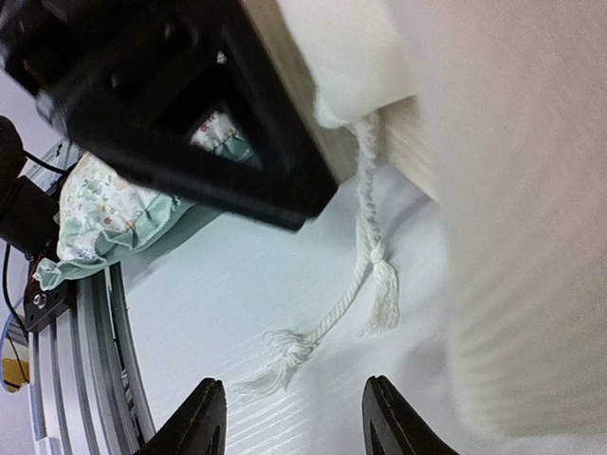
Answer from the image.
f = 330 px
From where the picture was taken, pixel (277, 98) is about 8.9 cm away.
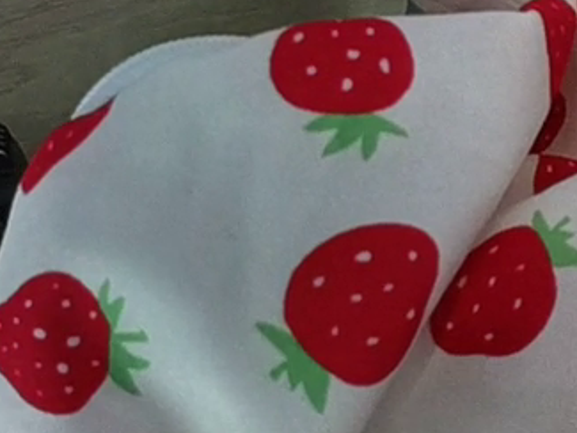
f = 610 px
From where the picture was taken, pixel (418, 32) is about 9.1 cm away.
